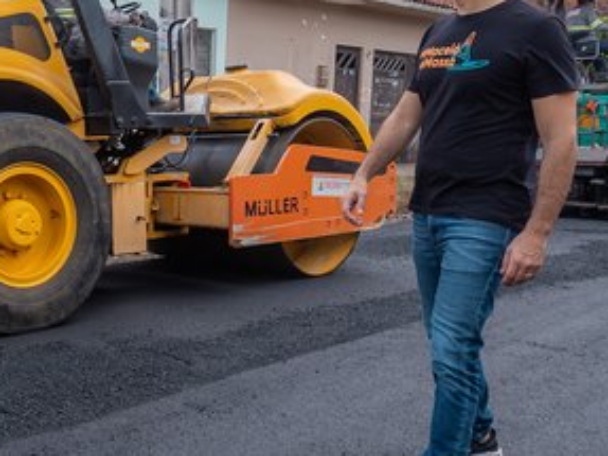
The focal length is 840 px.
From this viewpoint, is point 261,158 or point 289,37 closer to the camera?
point 261,158

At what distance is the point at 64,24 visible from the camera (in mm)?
4426

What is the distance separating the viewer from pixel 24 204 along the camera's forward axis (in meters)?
4.04

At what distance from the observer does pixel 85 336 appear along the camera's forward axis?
4094 millimetres

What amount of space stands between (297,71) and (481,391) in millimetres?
12911

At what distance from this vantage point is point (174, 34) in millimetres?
5106

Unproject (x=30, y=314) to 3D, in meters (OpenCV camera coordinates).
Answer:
(-1.33, 0.43, 3.99)

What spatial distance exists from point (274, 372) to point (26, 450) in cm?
128

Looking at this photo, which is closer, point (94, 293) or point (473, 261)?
point (473, 261)

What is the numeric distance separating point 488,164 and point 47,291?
2423 millimetres

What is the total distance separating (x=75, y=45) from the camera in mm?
4494

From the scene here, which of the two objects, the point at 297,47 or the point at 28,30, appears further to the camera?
the point at 297,47

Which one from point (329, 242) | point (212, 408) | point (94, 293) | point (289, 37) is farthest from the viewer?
point (289, 37)

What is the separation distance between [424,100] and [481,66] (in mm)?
262

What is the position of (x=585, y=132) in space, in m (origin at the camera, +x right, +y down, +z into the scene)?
(3.06, -1.12, 10.33)

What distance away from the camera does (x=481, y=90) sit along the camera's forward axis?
2.52 meters

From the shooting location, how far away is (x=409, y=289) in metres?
5.64

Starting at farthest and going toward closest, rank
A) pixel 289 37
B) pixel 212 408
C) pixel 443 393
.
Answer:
pixel 289 37
pixel 212 408
pixel 443 393

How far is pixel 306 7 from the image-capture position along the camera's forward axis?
1512 cm

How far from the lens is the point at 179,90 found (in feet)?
16.7

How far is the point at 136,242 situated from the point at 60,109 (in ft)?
2.98

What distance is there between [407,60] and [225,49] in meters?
5.23

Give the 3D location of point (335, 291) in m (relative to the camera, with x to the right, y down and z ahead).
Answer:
(0.16, 0.38, 5.50)
